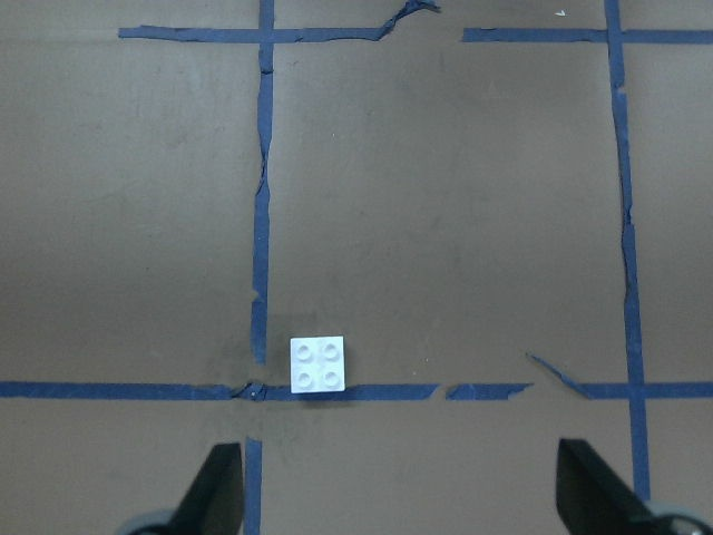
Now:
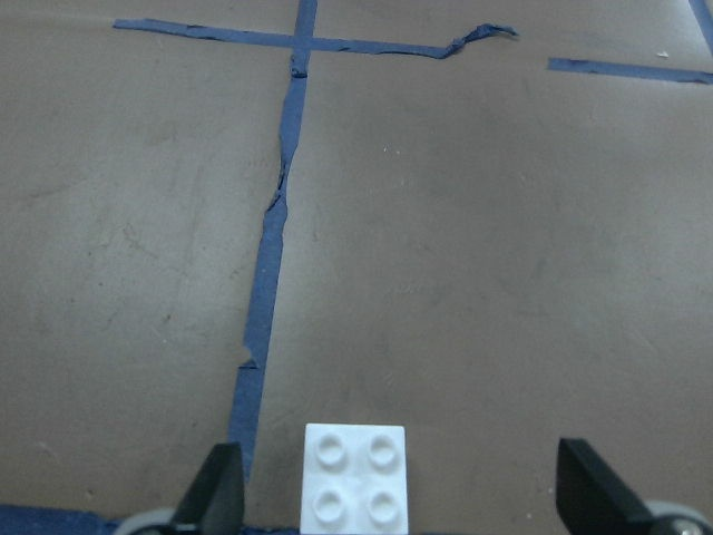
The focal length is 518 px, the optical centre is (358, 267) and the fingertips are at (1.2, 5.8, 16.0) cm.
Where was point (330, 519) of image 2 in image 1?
[305, 385]
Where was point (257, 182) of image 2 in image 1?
[247, 172]
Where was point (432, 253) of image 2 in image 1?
[366, 217]
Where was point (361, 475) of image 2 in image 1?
[320, 363]
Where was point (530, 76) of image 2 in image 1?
[447, 49]
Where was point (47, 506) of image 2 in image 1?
[164, 382]
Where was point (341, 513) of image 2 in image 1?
[311, 382]
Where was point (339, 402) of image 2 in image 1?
[310, 319]
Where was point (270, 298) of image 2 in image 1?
[265, 258]
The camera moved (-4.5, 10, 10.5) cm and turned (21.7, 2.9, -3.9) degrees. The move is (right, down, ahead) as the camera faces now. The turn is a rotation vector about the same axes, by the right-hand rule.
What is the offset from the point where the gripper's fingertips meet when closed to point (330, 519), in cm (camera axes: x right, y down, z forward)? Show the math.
Match in image 1: (305, 385)
Lens distortion: small
Corrected for the turn = (305, 385) rotated by (-21.7, -2.9, 3.9) degrees = (249, 619)
Disparity in y = 619 - 519 = 100 px
Pixels from centre = 619 - 267 = 352 px
Depth = (focal length * move down - pixels from centre * move ahead) / disparity = (518 * 10 - 352 * 10.5) / 100 = (5180 - 3696) / 100 = 1484 / 100 = 14.8 cm
Right of the camera = (x - centre x) * depth / focal length = (330 - 358) * 14.8 / 518 = -0.8 cm
Down from the camera = (y - centre y) * depth / focal length = (519 - 267) * 14.8 / 518 = 7.2 cm
Offset = (right, down, depth) - fingertips = (-0.8, 7.2, 14.8) - (1.2, 5.8, 16.0) = (-2.0, 1.4, -1.2) cm
Between the fingers? maybe
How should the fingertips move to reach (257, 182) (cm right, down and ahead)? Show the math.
Match in image 1: (247, 172)
Lens distortion: small
Corrected for the turn = (247, 172) rotated by (-21.7, -2.9, 3.9) degrees = (219, 362)
Disparity in y = 362 - 182 = 180 px
Pixels from centre = 362 - 267 = 95 px
Depth = (focal length * move down - pixels from centre * move ahead) / disparity = (518 * 10 - 95 * 10.5) / 180 = (5180 - 997.5) / 180 = 4182.5 / 180 = 23.2 cm
Right of the camera = (x - centre x) * depth / focal length = (257 - 358) * 23.2 / 518 = -4.5 cm
Down from the camera = (y - centre y) * depth / focal length = (182 - 267) * 23.2 / 518 = -3.8 cm
Offset = (right, down, depth) - fingertips = (-4.5, -3.8, 23.2) - (1.2, 5.8, 16.0) = (-5.7, -9.6, 7.2) cm
Between the fingers? no
